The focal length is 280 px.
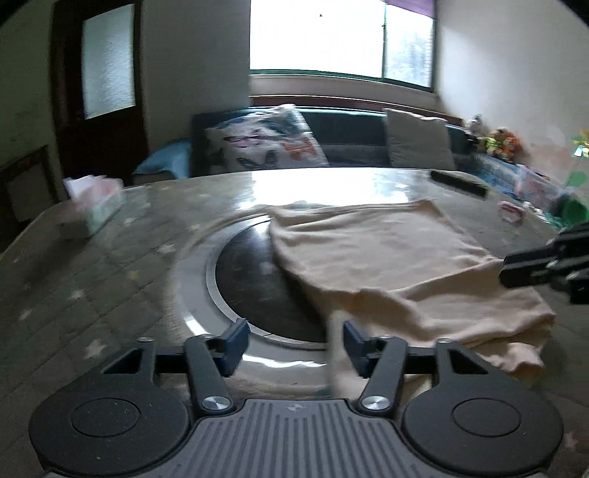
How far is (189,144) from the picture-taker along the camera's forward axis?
1.527 metres

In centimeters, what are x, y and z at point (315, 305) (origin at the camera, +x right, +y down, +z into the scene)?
(1.7, 4.4, 26.0)

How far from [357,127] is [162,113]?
140.7cm

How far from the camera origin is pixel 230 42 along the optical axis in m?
1.410

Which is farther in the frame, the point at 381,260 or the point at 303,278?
the point at 381,260

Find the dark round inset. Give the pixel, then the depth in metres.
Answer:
[254, 282], 0.285 metres

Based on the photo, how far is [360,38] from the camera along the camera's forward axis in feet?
6.795

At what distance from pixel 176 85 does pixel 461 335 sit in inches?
81.21

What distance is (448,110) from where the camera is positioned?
232.3 centimetres

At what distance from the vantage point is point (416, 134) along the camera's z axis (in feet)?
5.841

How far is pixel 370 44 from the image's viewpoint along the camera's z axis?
6.955 ft

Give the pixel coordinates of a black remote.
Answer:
(458, 182)

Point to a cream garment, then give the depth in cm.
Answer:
[390, 257], 31.6 cm

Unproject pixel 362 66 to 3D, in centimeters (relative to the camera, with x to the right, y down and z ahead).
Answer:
(66.6, -197.5, 226.0)

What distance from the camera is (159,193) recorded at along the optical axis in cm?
48.2

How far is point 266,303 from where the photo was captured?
26.1 cm

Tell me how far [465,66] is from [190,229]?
3023 millimetres

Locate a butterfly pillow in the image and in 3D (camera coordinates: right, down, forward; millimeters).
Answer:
(265,147), at (-178, -623, 1444)

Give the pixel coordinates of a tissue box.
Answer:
(97, 206)

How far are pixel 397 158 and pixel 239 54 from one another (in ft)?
4.470

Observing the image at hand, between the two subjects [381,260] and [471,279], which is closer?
[471,279]

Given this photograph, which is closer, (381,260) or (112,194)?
(381,260)
